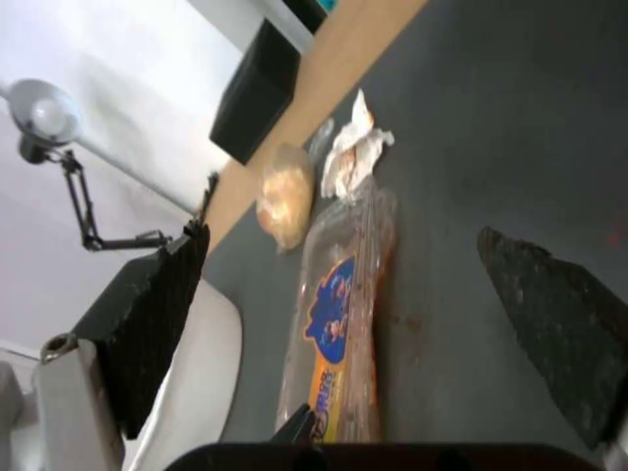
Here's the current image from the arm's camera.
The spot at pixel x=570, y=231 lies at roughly 17.2 centimeters from the camera.
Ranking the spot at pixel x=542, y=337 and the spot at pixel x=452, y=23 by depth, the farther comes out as the spot at pixel x=452, y=23.
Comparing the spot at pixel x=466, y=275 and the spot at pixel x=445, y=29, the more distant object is the spot at pixel x=445, y=29.
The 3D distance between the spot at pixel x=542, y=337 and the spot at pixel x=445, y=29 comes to 28.9 centimeters.
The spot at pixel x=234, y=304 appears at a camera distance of 50.4 centimeters.
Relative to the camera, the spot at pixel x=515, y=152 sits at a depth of 21.3 centimeters.
